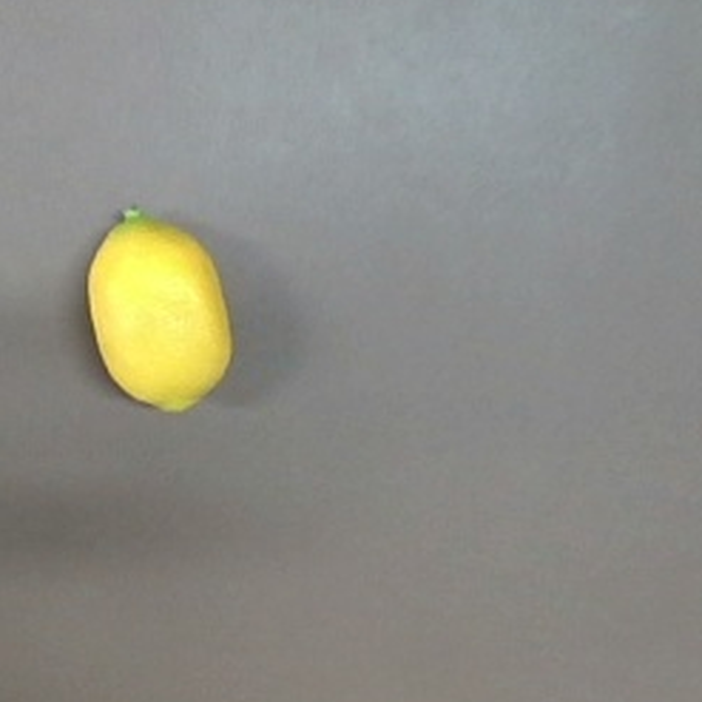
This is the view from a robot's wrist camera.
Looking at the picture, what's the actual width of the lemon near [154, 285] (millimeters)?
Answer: Approximately 57 mm
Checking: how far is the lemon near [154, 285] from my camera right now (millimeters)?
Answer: Approximately 467 mm
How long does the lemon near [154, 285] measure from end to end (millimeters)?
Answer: Approximately 92 mm
